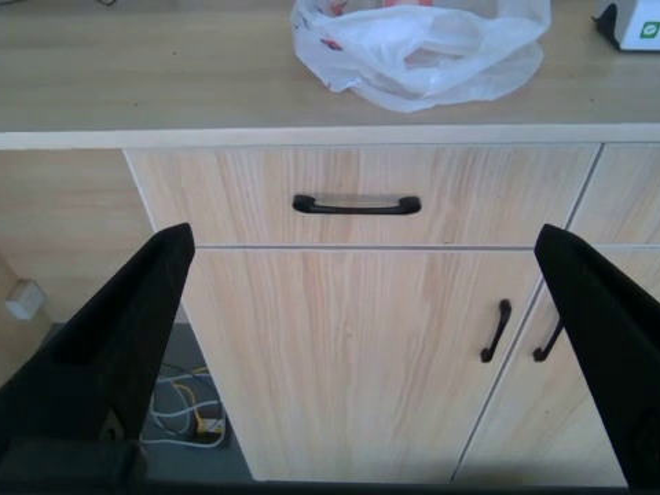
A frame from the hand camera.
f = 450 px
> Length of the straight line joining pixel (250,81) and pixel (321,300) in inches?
10.3
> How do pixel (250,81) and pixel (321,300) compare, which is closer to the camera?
pixel (250,81)
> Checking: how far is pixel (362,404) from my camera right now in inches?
29.5
